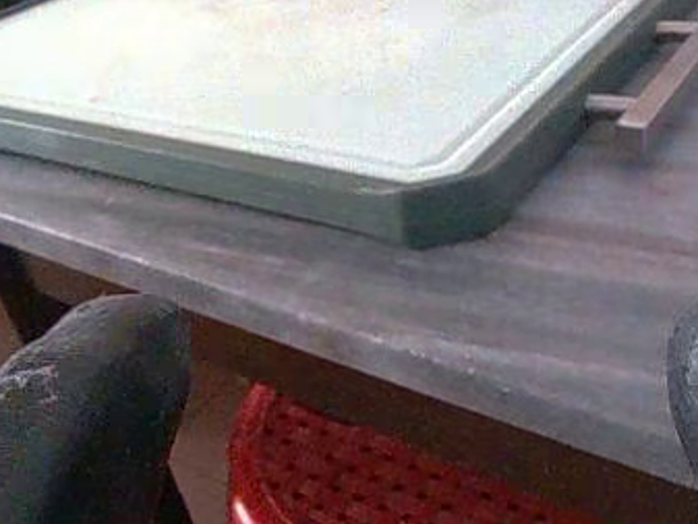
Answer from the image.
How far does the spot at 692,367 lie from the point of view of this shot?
Roughly 9.2 cm

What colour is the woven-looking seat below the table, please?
The seat is red.

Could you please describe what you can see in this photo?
A pale, shallow tray-like object with a grey-green rim and a metal handle rests on a greyish tabletop. Below the edge of the table is a red seat with a woven-looking pattern. Dark gripper fingers show at the left and right edges of the view.

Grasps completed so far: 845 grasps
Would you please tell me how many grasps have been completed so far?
845 grasps

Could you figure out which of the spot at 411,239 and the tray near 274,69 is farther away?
The tray near 274,69

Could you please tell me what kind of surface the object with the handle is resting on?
It is resting on a greyish tabletop with a streaked, wood-like look.

